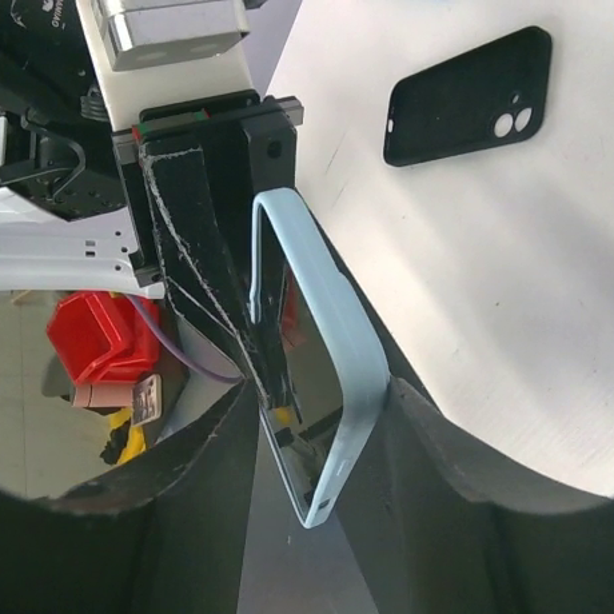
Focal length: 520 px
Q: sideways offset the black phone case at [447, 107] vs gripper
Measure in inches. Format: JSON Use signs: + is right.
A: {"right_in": 3.8}
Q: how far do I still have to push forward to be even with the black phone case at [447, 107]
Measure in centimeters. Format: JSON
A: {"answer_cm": 31.4}
